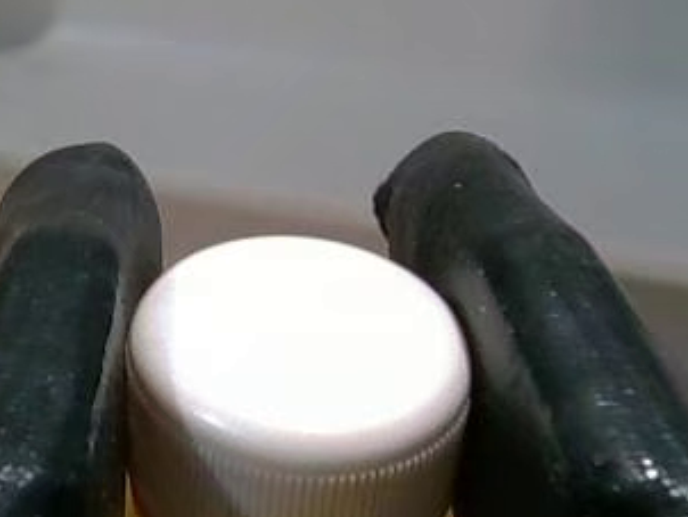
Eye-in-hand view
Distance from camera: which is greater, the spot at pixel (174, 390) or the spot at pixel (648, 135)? the spot at pixel (648, 135)
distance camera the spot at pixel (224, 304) about 2.9 inches
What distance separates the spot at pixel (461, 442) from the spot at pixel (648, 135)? about 7.9 inches
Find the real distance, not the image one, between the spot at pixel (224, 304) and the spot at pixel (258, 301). about 0.1 inches
